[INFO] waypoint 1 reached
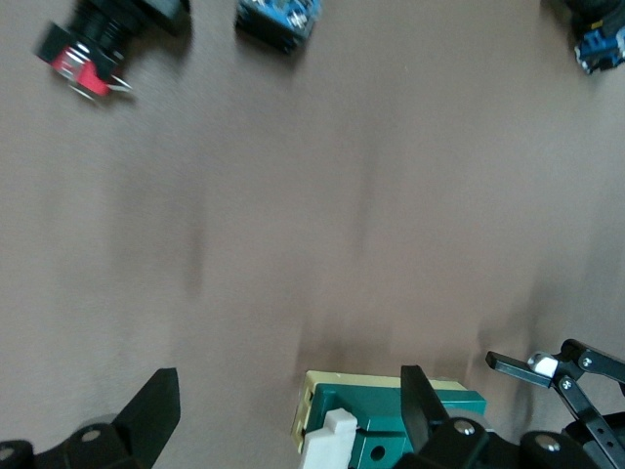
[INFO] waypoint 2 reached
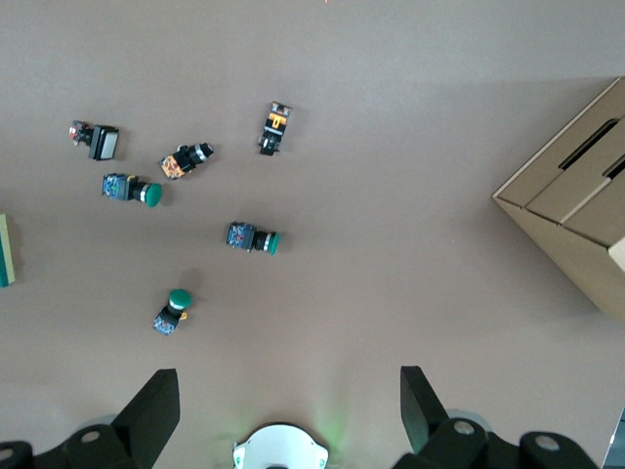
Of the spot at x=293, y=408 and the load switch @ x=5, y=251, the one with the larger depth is the spot at x=293, y=408.
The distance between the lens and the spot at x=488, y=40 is 53 centimeters.
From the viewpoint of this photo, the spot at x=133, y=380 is 71 centimeters away.
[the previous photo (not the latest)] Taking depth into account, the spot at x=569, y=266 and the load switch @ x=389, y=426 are 20 centimeters apart.
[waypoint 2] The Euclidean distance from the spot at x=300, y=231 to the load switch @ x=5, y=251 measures 48 centimeters.
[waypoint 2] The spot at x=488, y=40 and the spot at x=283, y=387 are 67 centimeters apart.
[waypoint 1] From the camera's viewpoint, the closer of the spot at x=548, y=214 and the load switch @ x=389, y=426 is the load switch @ x=389, y=426.
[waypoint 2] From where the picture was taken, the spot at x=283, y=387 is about 71 centimeters away.
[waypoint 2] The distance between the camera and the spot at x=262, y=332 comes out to 68 centimeters.
